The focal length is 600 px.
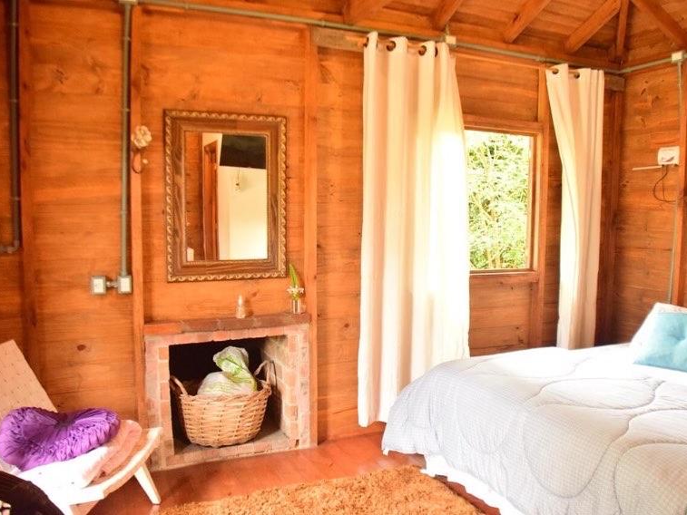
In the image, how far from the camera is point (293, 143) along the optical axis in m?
3.38

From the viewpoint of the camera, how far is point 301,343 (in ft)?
11.2

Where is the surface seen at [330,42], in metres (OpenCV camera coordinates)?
(-0.07, -1.21, 3.37)

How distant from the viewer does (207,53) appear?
124 inches

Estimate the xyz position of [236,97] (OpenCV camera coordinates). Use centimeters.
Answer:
(-58, -86, 324)

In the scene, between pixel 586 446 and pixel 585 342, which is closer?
pixel 586 446

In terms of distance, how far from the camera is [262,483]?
301 centimetres

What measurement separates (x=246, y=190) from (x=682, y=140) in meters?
2.80

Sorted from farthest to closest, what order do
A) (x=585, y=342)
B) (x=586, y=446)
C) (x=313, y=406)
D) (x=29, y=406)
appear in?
(x=585, y=342) → (x=313, y=406) → (x=29, y=406) → (x=586, y=446)

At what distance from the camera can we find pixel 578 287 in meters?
4.05

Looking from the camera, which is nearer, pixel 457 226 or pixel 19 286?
pixel 19 286

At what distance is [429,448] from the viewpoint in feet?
9.77

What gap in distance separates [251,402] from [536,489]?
160cm

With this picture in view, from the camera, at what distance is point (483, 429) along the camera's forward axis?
264 centimetres

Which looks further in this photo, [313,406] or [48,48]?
[313,406]

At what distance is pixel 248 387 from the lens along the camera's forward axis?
11.1 ft

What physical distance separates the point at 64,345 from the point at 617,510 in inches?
101

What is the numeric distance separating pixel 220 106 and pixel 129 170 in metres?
0.58

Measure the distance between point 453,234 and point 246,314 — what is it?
131cm

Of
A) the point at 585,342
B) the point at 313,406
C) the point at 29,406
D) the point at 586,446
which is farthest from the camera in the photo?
the point at 585,342

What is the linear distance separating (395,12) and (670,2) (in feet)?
5.77

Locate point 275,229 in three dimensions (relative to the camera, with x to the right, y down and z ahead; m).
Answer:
(-0.38, -0.15, 3.36)

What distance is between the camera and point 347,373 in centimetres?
360
